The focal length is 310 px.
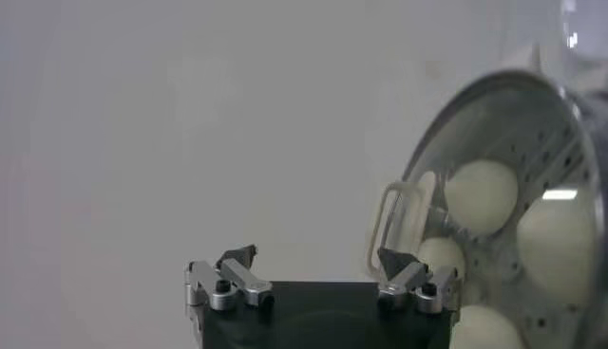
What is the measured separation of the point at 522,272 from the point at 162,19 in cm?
69.2

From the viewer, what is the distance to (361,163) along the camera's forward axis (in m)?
0.587

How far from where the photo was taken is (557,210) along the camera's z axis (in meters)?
0.198

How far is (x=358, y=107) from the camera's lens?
591 millimetres

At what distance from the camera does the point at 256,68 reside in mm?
593

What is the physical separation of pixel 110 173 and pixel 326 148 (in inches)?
15.68

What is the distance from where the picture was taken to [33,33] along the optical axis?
0.584 meters

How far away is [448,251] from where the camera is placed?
338 mm

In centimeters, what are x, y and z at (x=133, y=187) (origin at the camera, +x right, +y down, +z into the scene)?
(-31.3, 2.1, 56.5)

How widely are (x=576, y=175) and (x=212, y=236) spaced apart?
19.90 inches

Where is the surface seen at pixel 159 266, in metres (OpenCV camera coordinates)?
(-0.259, 0.159, 0.549)

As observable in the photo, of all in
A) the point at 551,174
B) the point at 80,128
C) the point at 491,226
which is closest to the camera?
the point at 551,174

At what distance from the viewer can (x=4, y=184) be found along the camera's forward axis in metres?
0.554

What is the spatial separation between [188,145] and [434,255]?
0.454 m

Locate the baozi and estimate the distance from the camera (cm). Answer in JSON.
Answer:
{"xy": [479, 195], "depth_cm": 30.4}

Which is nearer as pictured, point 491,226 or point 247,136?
point 491,226

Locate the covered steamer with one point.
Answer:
[570,124]

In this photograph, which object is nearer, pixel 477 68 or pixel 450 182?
pixel 450 182

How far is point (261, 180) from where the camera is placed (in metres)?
0.578
